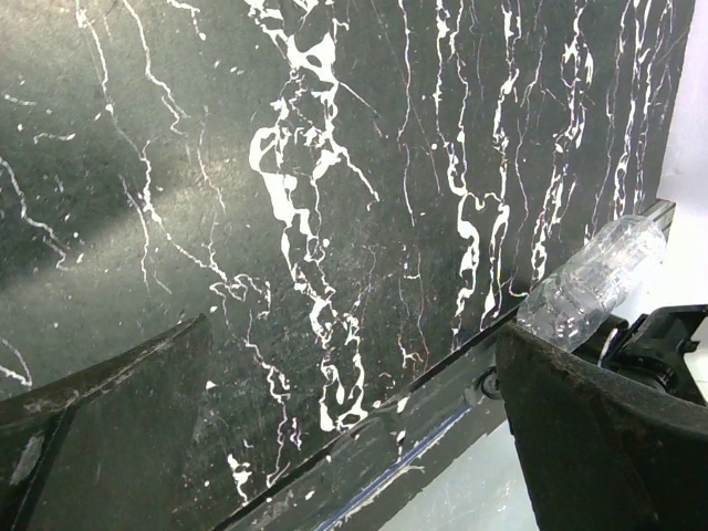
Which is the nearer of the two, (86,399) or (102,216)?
(86,399)

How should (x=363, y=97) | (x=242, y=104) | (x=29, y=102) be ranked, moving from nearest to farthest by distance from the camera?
(x=29, y=102) → (x=242, y=104) → (x=363, y=97)

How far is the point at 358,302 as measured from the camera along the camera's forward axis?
0.302m

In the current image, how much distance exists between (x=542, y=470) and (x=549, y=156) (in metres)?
0.343

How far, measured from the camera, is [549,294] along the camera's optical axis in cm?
43.4

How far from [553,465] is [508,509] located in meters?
0.597

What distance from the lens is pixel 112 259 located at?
7.80 inches

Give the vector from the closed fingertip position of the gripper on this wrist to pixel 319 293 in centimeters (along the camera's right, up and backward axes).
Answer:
(-1.9, 0.4, -12.9)

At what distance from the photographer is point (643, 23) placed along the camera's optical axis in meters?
0.436

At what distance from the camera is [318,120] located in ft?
0.794

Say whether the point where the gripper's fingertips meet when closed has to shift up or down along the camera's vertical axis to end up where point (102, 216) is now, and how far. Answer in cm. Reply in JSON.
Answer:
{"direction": "up", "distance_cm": 4.0}

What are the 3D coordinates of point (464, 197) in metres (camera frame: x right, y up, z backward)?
(0.078, 0.048, -0.340)

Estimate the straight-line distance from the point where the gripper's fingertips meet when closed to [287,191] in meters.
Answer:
0.115

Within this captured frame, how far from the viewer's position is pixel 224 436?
0.871ft

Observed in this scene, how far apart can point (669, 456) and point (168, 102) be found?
198mm

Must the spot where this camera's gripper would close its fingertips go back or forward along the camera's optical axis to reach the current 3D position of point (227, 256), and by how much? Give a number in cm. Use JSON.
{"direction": "forward", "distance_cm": 8.3}

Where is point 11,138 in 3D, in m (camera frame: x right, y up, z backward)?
(-0.118, 0.044, -0.164)

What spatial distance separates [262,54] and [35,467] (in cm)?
18.9

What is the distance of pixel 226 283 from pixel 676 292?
0.707 metres

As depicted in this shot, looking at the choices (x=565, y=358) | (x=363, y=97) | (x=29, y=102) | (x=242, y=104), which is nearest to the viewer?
(x=565, y=358)

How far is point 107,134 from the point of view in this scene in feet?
0.600

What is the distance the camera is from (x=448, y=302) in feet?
1.208

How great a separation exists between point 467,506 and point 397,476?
0.577ft

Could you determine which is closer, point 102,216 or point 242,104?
point 102,216

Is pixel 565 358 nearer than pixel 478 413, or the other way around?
pixel 565 358

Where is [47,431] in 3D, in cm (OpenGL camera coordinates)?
(-4.7, -2.5, -7.3)

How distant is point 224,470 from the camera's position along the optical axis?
273 mm
